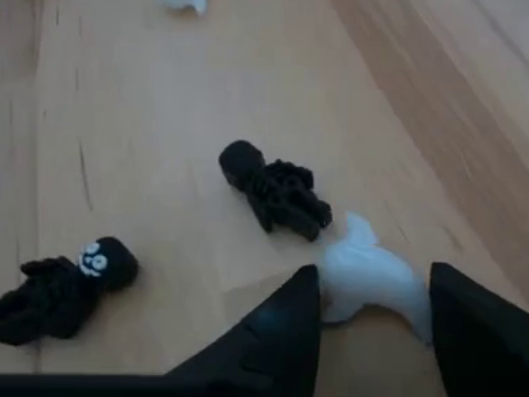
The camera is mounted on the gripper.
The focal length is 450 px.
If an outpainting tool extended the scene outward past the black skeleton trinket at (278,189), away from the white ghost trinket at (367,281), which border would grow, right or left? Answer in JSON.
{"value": "left"}
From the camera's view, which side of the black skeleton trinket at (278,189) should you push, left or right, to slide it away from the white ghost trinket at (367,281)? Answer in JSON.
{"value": "right"}
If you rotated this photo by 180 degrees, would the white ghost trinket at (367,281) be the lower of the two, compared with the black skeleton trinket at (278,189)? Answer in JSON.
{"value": "no"}
